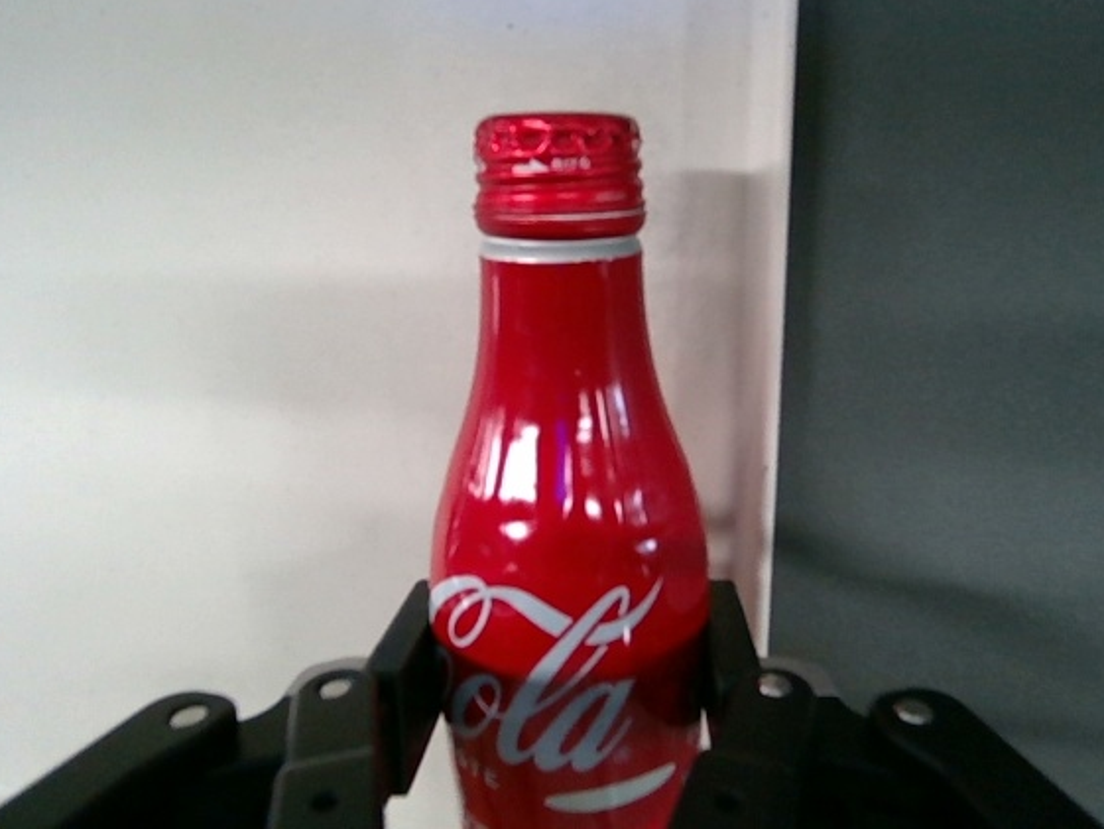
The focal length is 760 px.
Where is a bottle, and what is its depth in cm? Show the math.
Position in the image: (567, 572)
Opposite edges: (449, 471), (687, 471)
Span in the image = 687 − 449 = 238 px
True span ≈ 3.8 cm
Depth = focal length × true span / span in the image = 760 × 3.8 / 238 = 12.1 cm
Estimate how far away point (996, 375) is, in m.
0.17
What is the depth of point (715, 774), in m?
0.08
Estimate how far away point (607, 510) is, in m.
0.11
